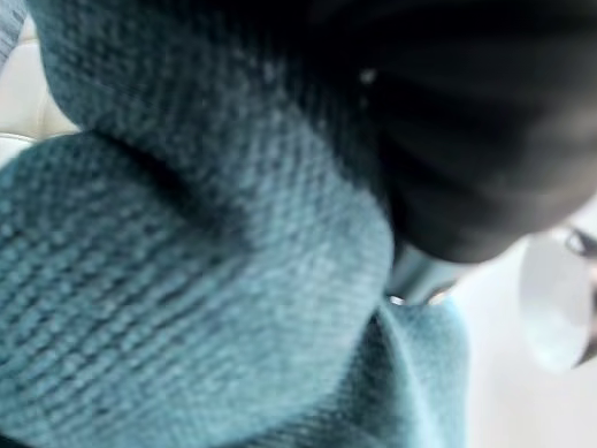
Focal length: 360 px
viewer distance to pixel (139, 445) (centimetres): 7
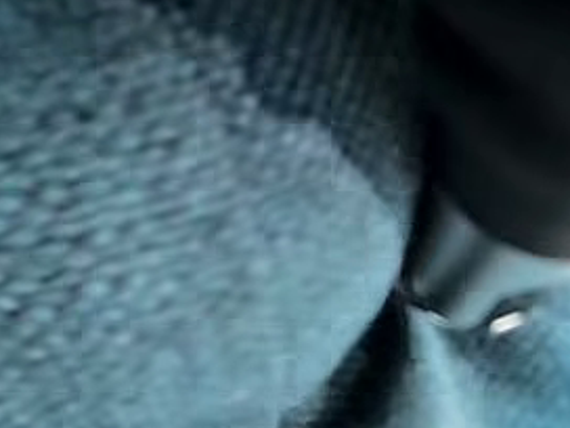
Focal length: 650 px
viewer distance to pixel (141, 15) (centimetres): 6
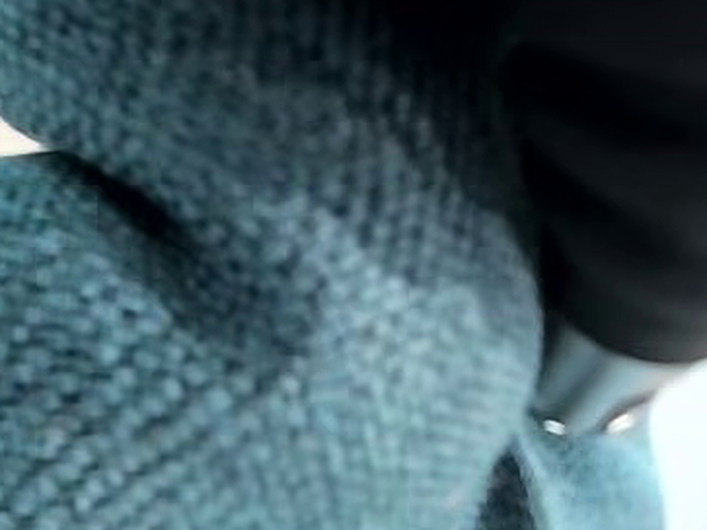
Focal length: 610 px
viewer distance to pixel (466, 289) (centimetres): 7
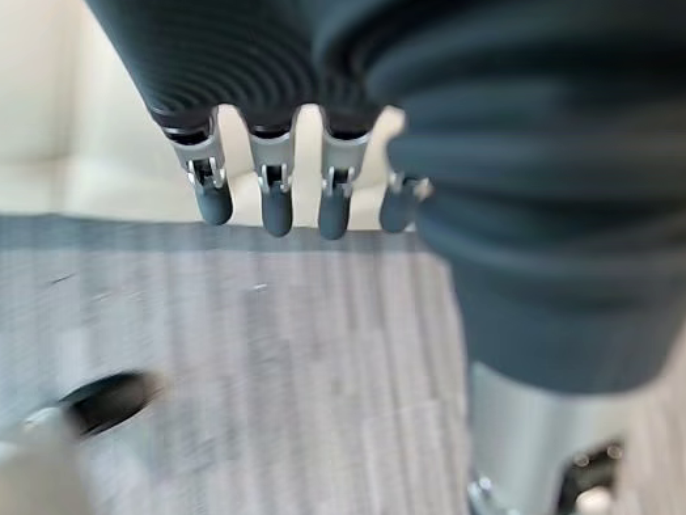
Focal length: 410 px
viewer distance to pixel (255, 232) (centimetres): 73
